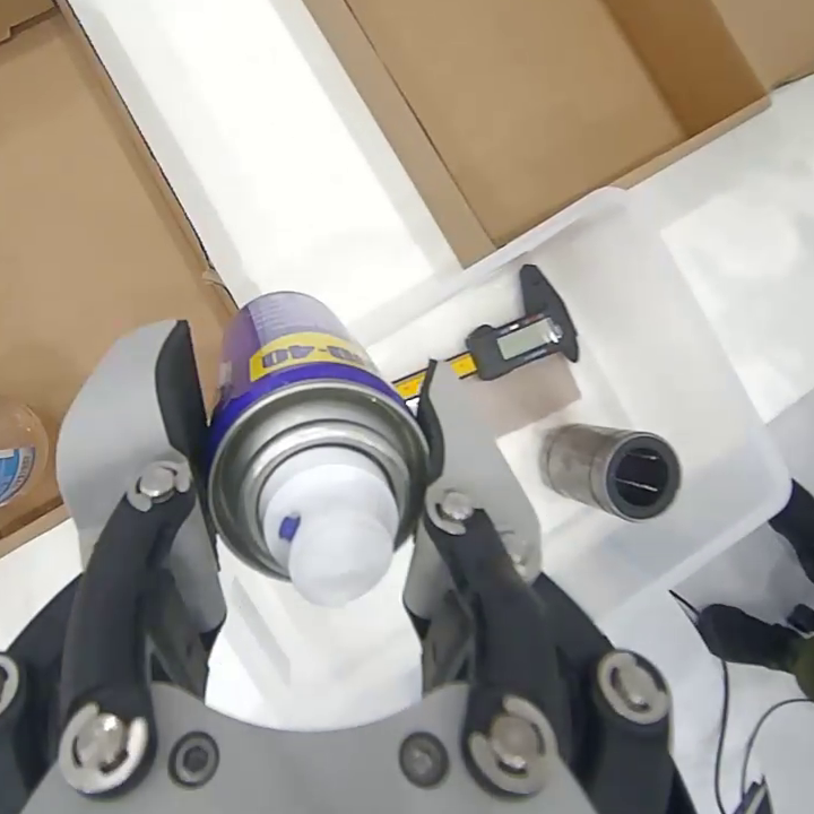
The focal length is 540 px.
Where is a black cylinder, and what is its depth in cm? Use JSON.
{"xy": [611, 473], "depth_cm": 30.0}
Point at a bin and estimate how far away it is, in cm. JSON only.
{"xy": [734, 422], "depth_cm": 29.4}
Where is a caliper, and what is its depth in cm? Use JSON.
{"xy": [520, 336], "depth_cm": 35.5}
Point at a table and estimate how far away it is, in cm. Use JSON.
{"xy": [320, 113], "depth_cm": 36.9}
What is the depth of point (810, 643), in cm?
100.2
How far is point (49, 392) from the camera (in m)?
0.343
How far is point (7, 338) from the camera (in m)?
0.342
